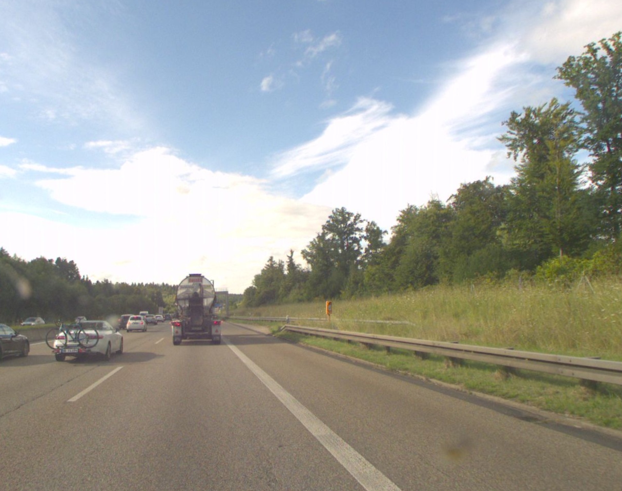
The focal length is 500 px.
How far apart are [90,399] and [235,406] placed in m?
2.67

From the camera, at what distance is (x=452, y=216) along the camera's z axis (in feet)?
291

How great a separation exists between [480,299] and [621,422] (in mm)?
16982

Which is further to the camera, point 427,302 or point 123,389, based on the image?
point 427,302

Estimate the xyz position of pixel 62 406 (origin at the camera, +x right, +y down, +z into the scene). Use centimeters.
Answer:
(-413, 262, 739)

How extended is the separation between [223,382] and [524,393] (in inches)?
220

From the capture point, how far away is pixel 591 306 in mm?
15938

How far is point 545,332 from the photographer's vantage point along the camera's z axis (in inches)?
585

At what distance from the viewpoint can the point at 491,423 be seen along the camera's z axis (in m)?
7.07

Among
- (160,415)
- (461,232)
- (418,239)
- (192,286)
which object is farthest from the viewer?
(418,239)

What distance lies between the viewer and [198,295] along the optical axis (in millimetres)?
24201

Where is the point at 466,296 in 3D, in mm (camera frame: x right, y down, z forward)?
(6884, 2516, 25553)

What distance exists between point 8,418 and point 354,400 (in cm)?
560

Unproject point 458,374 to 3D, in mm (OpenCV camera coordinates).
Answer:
(2934, 2705, 11116)

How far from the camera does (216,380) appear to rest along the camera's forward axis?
35.4 ft

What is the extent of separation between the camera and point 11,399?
7993 mm

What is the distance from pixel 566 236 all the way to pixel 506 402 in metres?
71.7

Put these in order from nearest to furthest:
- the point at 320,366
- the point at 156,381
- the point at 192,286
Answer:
the point at 156,381 → the point at 320,366 → the point at 192,286

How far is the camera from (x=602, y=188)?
202 ft

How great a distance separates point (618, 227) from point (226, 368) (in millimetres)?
59333

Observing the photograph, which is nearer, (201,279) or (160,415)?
(160,415)

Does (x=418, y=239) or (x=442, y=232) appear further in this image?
(x=418, y=239)

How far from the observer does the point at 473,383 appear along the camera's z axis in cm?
994
